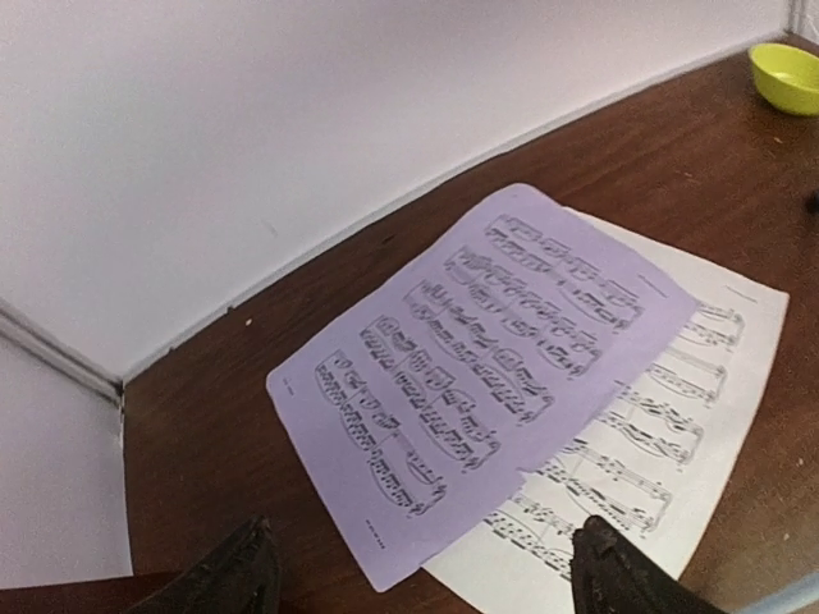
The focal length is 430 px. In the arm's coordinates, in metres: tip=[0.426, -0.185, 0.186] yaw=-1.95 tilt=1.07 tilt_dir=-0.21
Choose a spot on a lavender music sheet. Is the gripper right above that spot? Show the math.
Lavender music sheet: pixel (470, 367)
Where the gripper would land: (509, 568)
Gap right in the picture ≈ -0.018 m
Gap up in the picture ≈ 0.142 m
Picture right, in the arm's axes = (cos(yaw), sin(yaw)) = (cos(-1.95), sin(-1.95)) = (-0.370, -0.929)
Picture up, in the arm's axes = (-sin(yaw), cos(yaw)) = (0.929, -0.370)
Move = gap right × picture right + gap up × picture up = -0.018 × (-0.370, -0.929) + 0.142 × (0.929, -0.370) = (0.139, -0.036) m
Goal = tip + move = (0.426, -0.185) + (0.139, -0.036) = (0.565, -0.221) m
Distance to move = √(0.139² + (-0.036)²) = 0.144 m
Lined up (within 0.02 m)? 0.144 ≥ 0.02, so no
